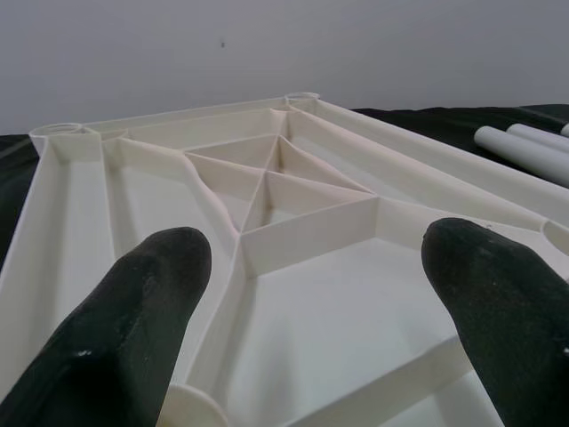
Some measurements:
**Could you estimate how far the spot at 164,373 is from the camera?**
7.5 centimetres

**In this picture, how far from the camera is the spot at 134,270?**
7.0 centimetres

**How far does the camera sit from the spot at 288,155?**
35.3 centimetres

